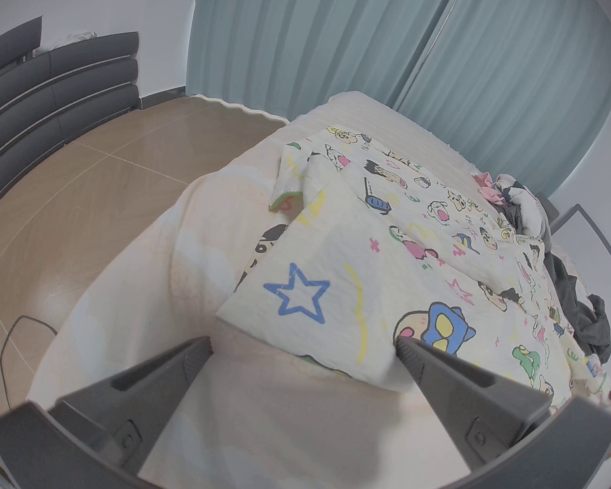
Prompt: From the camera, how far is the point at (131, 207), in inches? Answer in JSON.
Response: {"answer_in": 21}

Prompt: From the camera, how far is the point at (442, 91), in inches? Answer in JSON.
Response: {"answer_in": 37}

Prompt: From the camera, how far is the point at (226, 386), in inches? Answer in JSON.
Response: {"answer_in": 3}

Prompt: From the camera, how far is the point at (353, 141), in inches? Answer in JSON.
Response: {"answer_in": 11}

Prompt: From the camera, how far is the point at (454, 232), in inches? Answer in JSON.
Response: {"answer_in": 8}

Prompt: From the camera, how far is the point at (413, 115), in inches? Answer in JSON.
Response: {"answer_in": 44}

